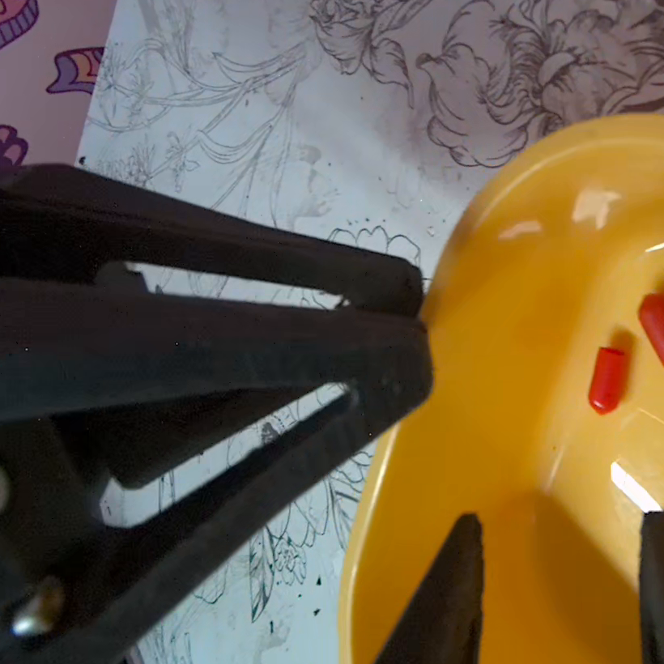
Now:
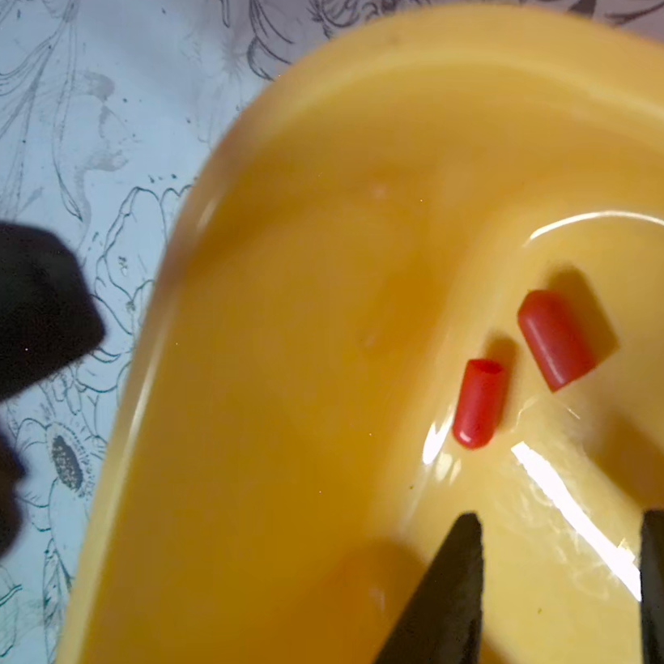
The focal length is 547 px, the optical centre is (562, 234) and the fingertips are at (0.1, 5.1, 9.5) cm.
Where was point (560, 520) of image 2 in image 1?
out of view
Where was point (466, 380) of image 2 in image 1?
[597, 362]
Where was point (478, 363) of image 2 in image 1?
[607, 350]
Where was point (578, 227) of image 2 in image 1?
out of view
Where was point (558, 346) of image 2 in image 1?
out of view
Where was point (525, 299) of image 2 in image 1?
[643, 301]
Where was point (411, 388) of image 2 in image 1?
[562, 369]
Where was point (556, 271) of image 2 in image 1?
[663, 278]
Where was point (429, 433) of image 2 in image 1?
[569, 406]
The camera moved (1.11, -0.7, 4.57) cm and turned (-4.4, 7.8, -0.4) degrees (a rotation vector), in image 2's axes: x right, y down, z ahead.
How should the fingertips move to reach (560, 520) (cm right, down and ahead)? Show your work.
In image 1: out of view, so can't triangulate
Depth by eye ≈ 11.9 cm
Right of the camera ≈ 0.0 cm
Down from the camera ≈ 5.8 cm
Offset = (right, down, depth) − fingertips = (0.0, 5.8, 11.9) − (0.1, 5.1, 9.5) = (-0.1, 0.7, 2.4) cm
Between the fingers? no
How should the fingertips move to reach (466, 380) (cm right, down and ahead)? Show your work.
In image 1: (597, 362)
Lens distortion: small
Without the rotation = (597, 362) rotated by (4.4, -7.8, 0.4) degrees = (522, 318)
Disparity in y = 318 − 380 = -62 px
Pixels from centre = 318 − 234 = 84 px
Depth = (focal length × move down − pixels from centre × move ahead) / disparity = (547 × (-0.7) − 84 × 4.57) / (-62) = (-382.9 − 383.88) / (-62) = -766.78 / (-62) = 12.4 cm
Right of the camera ≈ -2.2 cm
Down from the camera ≈ 3.1 cm
Offset = (right, down, depth) − fingertips = (-2.2, 3.1, 12.4) − (0.1, 5.1, 9.5) = (-2.3, -2.0, 2.9) cm
Between the fingers? no
